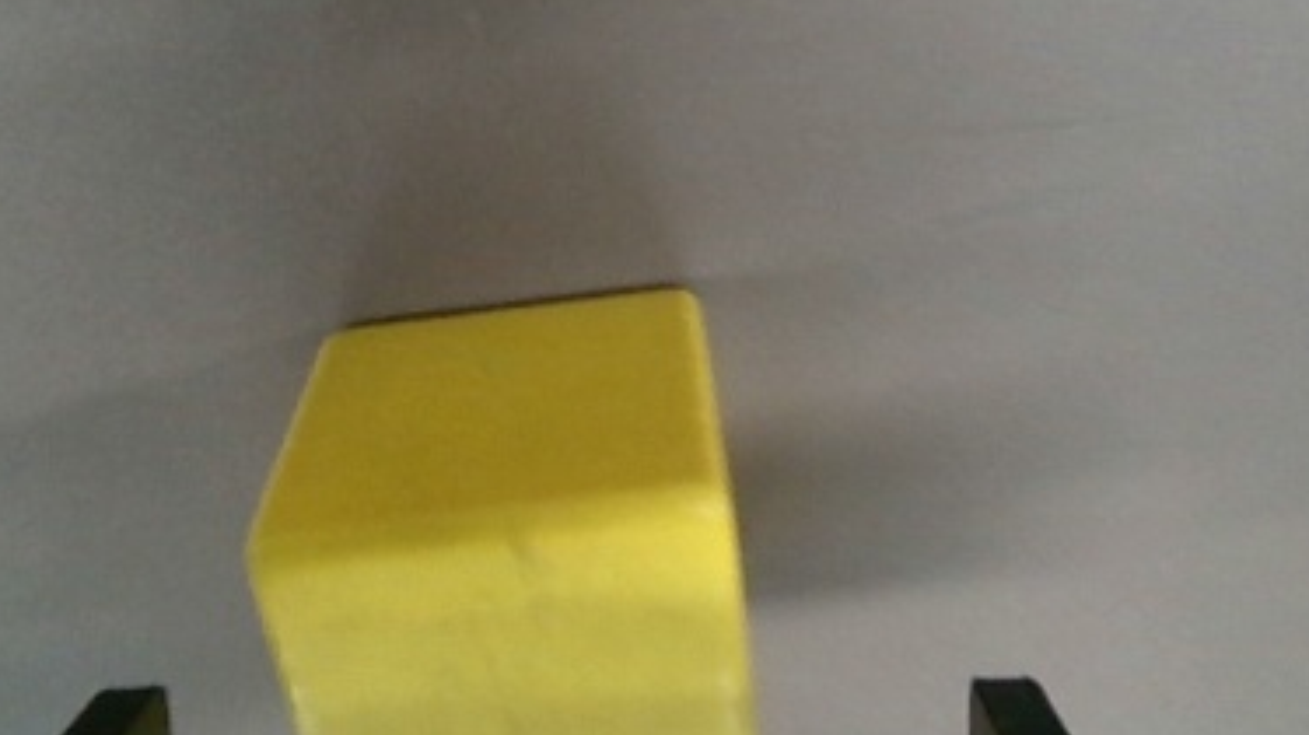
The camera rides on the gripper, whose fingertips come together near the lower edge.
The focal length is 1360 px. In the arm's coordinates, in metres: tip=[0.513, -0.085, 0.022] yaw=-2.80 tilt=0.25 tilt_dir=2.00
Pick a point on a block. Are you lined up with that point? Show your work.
Block: pixel (516, 593)
Spot straight below the gripper: (574, 708)
Gap right in the image ≈ -0.004 m
Gap up in the image ≈ 0.032 m
Image right, in the arm's axes = (cos(yaw), sin(yaw)) = (cos(-2.80), sin(-2.80)) = (-0.942, -0.335)
Image up, in the arm's axes = (-sin(yaw), cos(yaw)) = (0.335, -0.942)
Move = gap right × image right + gap up × image up = -0.004 × (-0.942, -0.335) + 0.032 × (0.335, -0.942) = (0.014, -0.029) m
Target = tip + move = (0.513, -0.085) + (0.014, -0.029) = (0.527, -0.114) m
Distance to move = √(0.014² + (-0.029)²) = 0.032 m
Lined up (within 0.02 m)? 0.032 ≥ 0.02, so no
